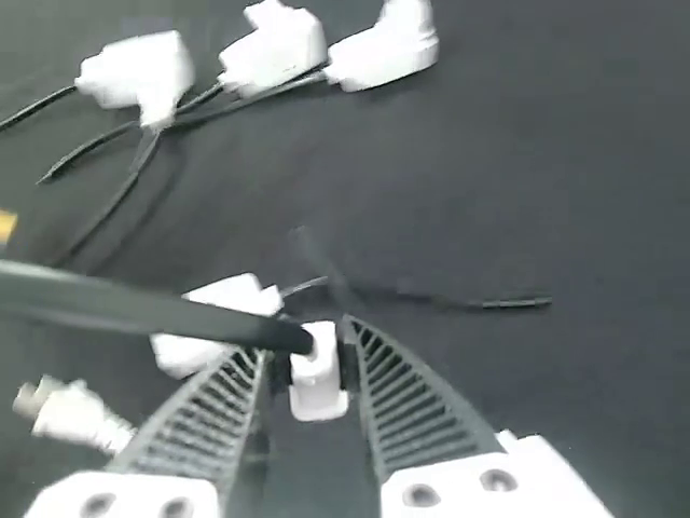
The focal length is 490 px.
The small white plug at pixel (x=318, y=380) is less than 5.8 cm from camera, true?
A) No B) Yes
A)
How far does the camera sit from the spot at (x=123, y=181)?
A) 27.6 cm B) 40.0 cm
A)
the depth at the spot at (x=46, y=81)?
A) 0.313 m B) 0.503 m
A)
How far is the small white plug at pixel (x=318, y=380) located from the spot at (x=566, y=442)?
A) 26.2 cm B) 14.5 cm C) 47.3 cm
B)
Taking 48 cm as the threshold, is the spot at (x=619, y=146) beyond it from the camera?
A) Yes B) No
B)
